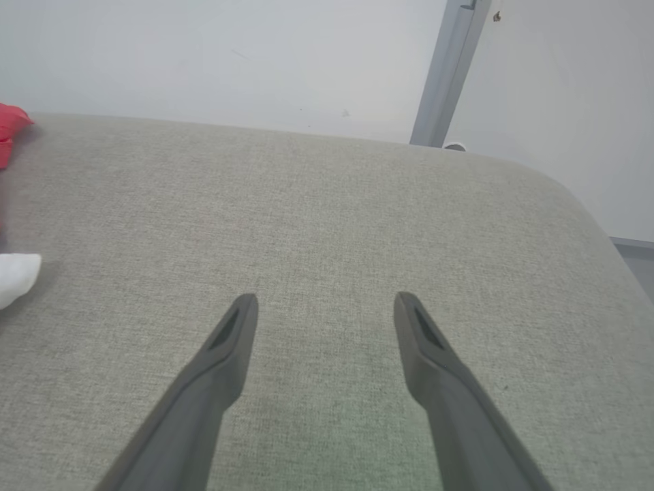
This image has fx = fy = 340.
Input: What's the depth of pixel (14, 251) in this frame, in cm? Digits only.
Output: 19.1
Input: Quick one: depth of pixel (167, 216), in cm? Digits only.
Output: 22.2
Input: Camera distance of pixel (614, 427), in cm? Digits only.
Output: 16.1
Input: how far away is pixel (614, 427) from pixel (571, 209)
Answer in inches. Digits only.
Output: 7.7
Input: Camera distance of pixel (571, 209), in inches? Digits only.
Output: 11.7
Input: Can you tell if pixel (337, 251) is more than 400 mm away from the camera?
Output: Nope.
